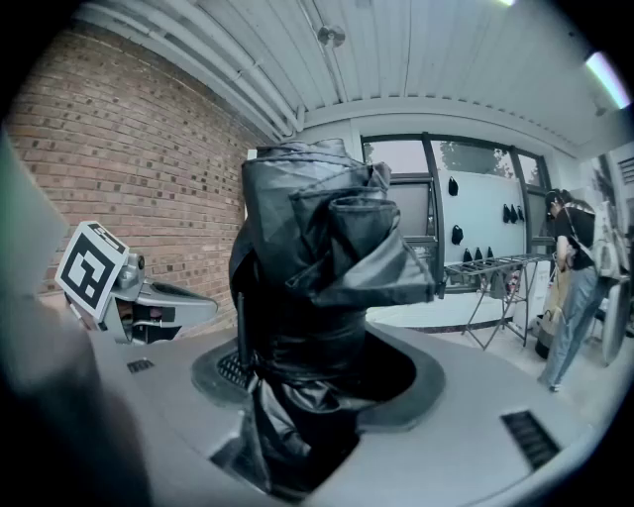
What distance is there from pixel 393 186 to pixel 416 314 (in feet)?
5.297

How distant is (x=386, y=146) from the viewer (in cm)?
171.8

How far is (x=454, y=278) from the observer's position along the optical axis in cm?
153.8

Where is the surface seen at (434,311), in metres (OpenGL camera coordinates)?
(1.322, -0.676, -1.396)

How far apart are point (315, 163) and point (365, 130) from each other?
2.312 metres

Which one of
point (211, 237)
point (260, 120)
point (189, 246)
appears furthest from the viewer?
point (260, 120)

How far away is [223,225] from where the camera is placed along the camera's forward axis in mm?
1143

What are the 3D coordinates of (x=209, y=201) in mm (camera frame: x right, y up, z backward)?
(-859, 401, -997)

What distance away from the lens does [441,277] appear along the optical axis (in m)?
1.542

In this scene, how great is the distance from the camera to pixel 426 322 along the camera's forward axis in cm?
142.1

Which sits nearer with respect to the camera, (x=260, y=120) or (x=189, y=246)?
(x=189, y=246)

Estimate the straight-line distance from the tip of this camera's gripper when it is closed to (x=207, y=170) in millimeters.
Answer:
1396

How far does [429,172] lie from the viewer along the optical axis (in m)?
1.527

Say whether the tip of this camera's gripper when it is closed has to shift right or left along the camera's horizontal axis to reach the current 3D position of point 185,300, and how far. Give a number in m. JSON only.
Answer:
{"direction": "left", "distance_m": 0.144}

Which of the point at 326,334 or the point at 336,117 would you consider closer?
the point at 326,334

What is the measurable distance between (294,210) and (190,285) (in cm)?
121.7

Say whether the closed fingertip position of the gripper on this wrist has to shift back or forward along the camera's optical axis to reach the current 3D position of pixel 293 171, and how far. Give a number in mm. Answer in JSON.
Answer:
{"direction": "back", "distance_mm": 37}

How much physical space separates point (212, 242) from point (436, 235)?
7.777 ft

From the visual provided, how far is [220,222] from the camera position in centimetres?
111.1

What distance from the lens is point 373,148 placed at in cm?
177.7

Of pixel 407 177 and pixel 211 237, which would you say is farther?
pixel 407 177

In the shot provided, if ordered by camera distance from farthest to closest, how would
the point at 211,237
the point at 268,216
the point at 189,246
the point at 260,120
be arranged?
the point at 260,120 → the point at 211,237 → the point at 189,246 → the point at 268,216

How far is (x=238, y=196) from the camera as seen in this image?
1284 millimetres

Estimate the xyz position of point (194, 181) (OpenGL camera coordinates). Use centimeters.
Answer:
(-90.8, 51.9, -85.4)

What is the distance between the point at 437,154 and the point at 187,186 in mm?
2760

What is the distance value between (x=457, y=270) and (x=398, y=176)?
1.420m

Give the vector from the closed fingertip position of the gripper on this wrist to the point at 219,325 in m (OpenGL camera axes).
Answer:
(-0.826, -0.562, -0.948)
